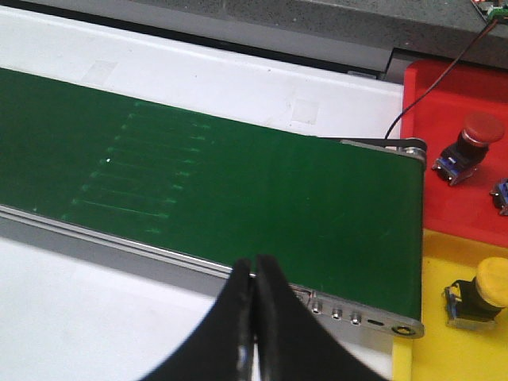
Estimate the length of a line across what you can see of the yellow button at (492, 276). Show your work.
True size ≈ 3.4 cm
Edges: (492, 257), (492, 305)
Size in the image = 305 − 257 = 48 px
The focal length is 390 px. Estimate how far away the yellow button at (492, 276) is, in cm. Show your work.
Depth = focal length × true size / size in the image = 390 × 3.4 / 48 = 27.6 cm
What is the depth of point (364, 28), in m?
0.463
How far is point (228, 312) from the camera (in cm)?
8.4
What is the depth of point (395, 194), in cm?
32.9
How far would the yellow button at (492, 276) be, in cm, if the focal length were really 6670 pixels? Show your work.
Depth = focal length × true size / size in the image = 6670 × 3.4 / 48 = 472.5 cm
